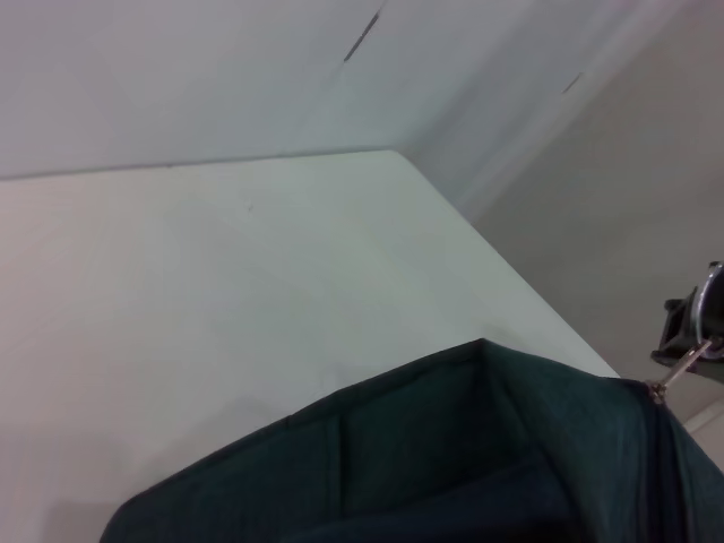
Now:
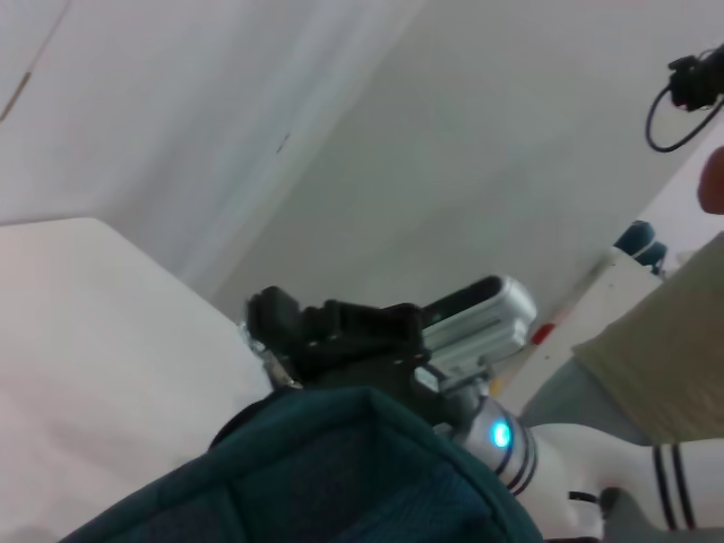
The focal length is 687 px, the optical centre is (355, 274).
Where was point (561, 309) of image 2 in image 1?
out of view
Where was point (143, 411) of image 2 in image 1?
[434, 342]
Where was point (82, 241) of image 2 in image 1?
[385, 172]
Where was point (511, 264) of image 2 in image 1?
out of view
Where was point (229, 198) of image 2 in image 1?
[509, 135]
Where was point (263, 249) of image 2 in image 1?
[527, 188]
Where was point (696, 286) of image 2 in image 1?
out of view
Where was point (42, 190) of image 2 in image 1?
[362, 123]
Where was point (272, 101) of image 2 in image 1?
[576, 36]
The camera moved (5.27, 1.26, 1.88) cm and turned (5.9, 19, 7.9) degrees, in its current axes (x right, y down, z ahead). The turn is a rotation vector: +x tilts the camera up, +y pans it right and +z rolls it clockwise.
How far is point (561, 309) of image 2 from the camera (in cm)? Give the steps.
Same point in image 1: out of view, so can't triangulate
Depth ≈ 164.4 cm
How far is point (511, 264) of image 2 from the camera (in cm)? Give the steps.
Same point in image 1: out of view, so can't triangulate
Depth ≈ 161.4 cm
